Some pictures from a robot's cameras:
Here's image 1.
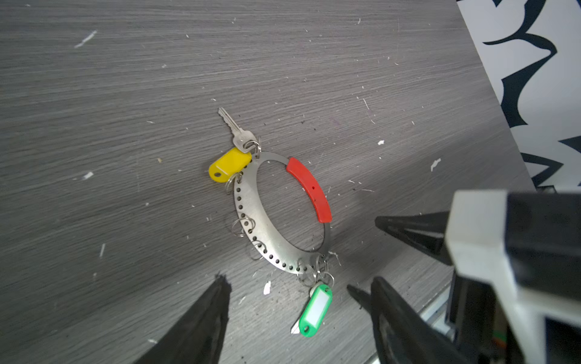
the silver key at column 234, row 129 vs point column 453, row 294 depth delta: 7.9 centimetres.
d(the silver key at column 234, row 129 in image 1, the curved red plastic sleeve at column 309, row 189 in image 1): 10.2 centimetres.
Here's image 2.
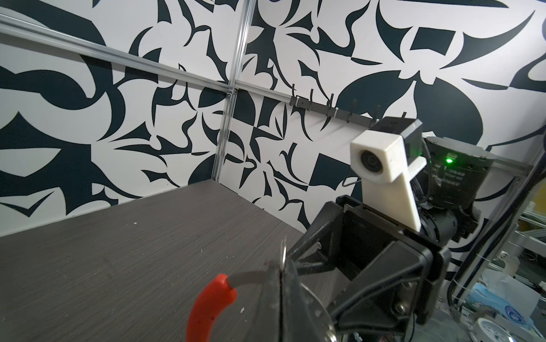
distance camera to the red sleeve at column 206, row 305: 11.1 centimetres.
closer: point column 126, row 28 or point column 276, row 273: Point column 276, row 273.
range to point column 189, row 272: 46.2 centimetres.
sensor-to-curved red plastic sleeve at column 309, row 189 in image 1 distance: 23.2 centimetres.
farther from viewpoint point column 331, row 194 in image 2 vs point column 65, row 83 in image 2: Point column 331, row 194 in image 2.
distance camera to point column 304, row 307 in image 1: 21.0 centimetres.
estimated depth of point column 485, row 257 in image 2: 54.9 centimetres.
